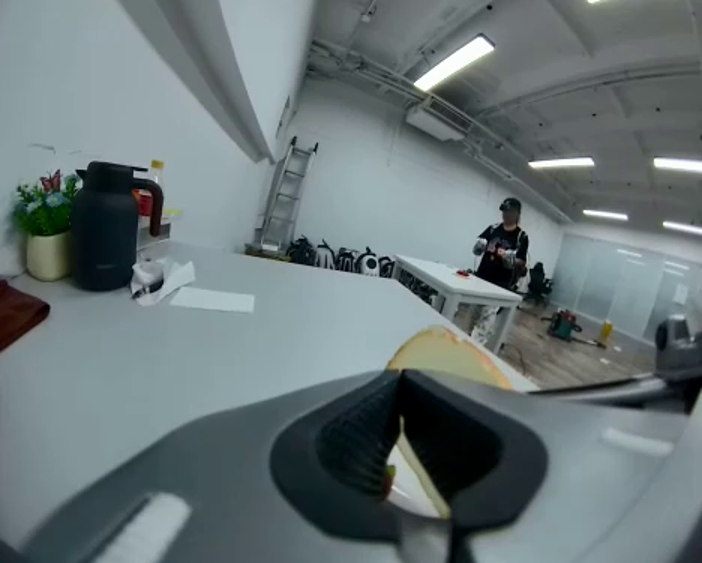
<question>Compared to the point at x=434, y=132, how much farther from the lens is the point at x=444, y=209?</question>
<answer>Roughly 0.44 meters</answer>
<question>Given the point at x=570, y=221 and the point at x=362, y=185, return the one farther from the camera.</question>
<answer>The point at x=570, y=221</answer>
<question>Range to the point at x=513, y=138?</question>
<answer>Roughly 2.29 meters</answer>
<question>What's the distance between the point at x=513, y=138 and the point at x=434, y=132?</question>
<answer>Roughly 1.32 meters</answer>
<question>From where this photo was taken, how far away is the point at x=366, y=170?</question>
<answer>Roughly 2.28 meters</answer>
